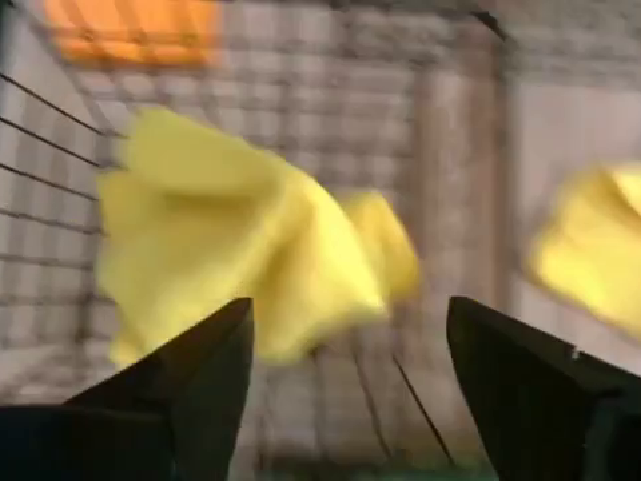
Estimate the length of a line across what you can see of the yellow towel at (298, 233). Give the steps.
Physical span ≈ 19.7 cm
Endpoints: (106, 237), (403, 232)
Span in the image = √((403 - 106)² + (237 - 232)²) = 297 px
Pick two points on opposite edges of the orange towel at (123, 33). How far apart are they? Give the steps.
Physical span ≈ 12.2 cm
Endpoints: (54, 33), (214, 33)
Span in the image = 214 - 54 = 160 px
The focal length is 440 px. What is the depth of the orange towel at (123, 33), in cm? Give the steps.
Distance from the camera = focal length × physical span / span in the image = 440 × 12.2 / 160 = 33.5 cm
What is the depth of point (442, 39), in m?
0.344
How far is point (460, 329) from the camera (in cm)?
9.8
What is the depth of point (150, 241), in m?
0.253
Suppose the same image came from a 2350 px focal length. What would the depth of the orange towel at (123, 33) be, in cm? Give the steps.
Distance from the camera = focal length × physical span / span in the image = 2350 × 12.2 / 160 = 179.2 cm
